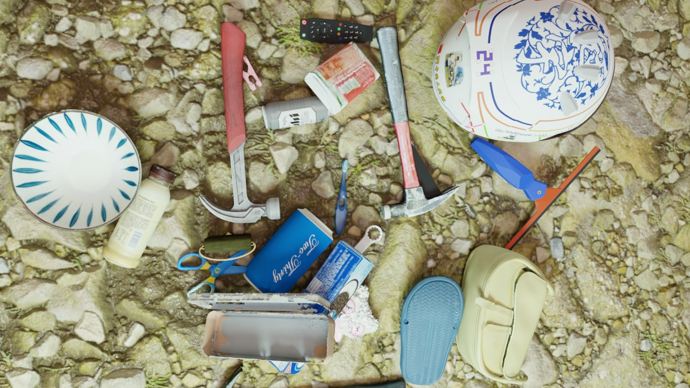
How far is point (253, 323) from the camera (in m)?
0.705
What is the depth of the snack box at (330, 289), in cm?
81.3
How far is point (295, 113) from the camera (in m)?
0.793
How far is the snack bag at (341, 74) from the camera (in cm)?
80.8
